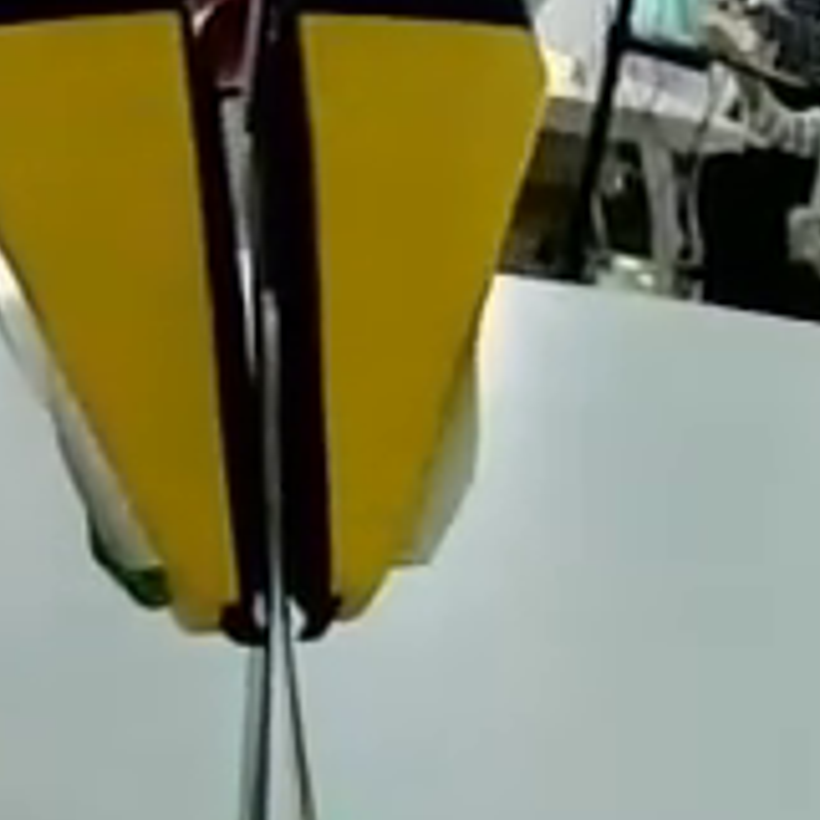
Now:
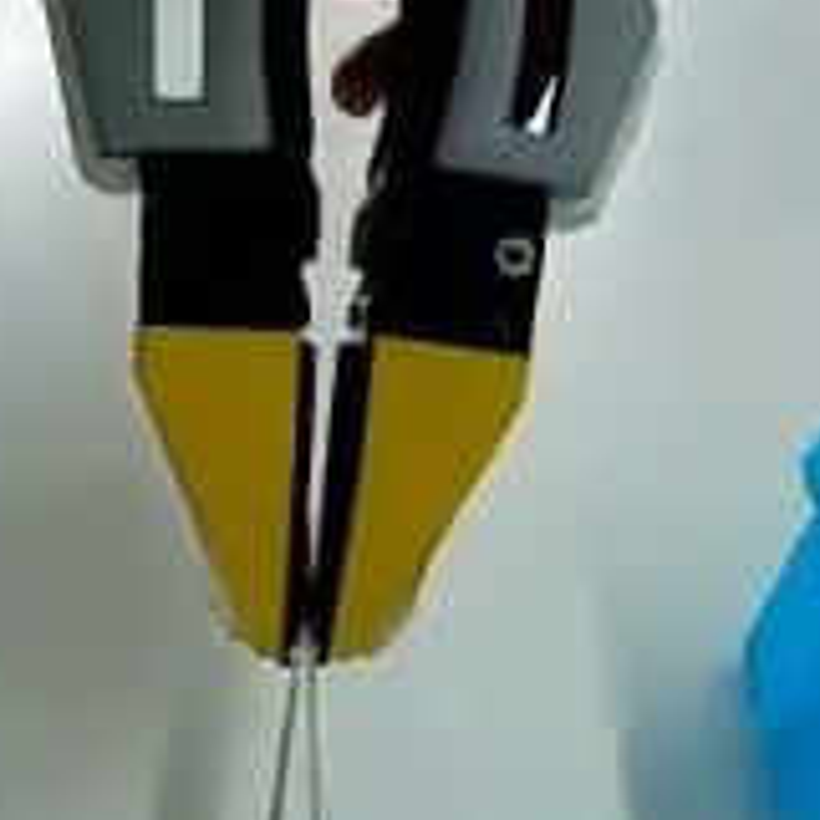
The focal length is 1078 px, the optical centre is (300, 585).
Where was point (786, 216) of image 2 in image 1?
[495, 602]
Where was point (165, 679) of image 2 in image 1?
out of view
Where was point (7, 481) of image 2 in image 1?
out of view
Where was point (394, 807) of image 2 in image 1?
out of view
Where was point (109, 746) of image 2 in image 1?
out of view
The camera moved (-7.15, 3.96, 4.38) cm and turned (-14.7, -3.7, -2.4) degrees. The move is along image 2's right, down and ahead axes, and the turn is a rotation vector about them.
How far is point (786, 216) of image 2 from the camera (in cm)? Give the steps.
Match in image 1: (495, 602)
Lens distortion: too large to triangulate
Depth by eye: about 33.7 cm
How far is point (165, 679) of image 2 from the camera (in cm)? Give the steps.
Match in image 1: out of view, so can't triangulate
Depth by eye: about 18.5 cm
